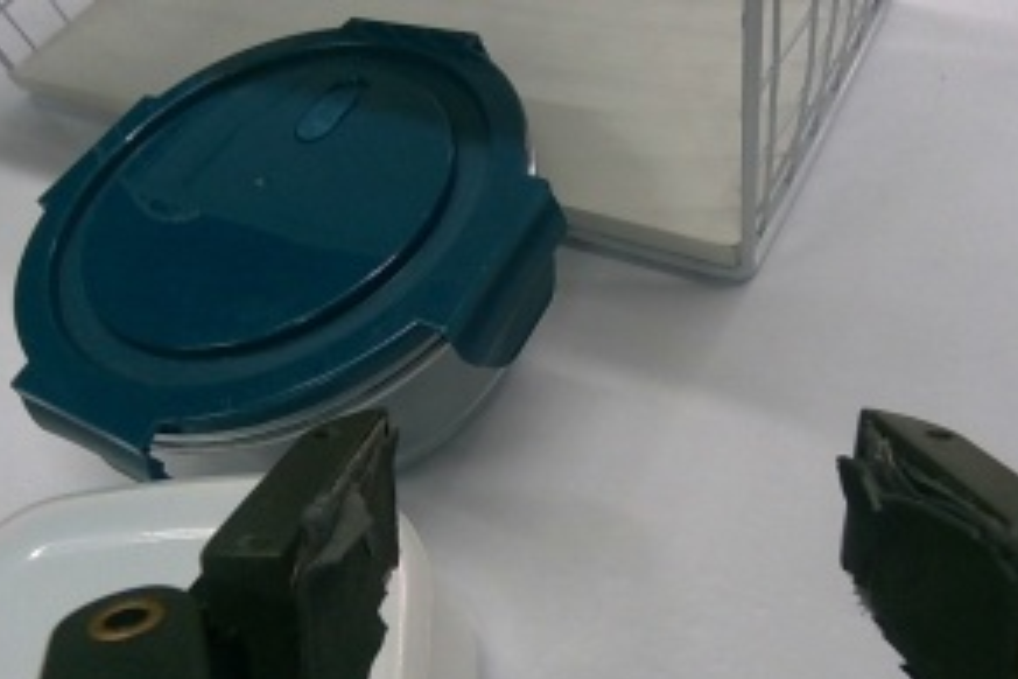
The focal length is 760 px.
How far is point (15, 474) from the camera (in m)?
0.266
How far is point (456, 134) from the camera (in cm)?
20.5
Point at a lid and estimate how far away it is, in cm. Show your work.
Pixel: (299, 229)
Edge pixels: (20, 321), (527, 159)
Span in the image = √((527 − 20)² + (321 − 159)²) = 532 px
Actual span ≈ 14.2 cm
Depth = focal length × actual span / span in the image = 760 × 14.2 / 532 = 20.3 cm
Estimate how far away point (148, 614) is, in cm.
6.7
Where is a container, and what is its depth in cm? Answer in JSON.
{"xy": [680, 92], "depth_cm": 27.6}
